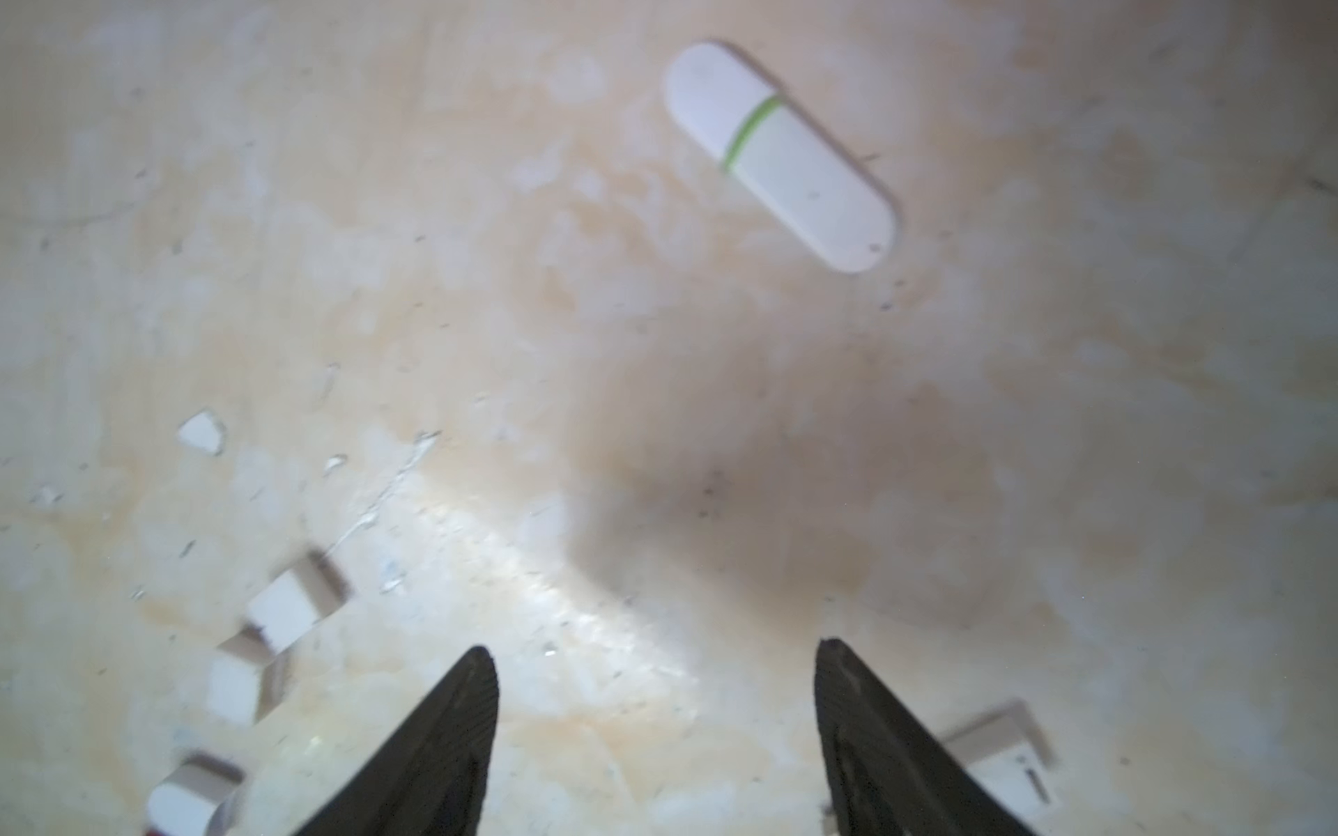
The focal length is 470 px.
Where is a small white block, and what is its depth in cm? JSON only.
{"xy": [300, 599], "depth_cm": 12.5}
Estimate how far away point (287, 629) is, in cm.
12.6
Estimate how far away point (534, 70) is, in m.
0.11
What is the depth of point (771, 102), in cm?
10.1
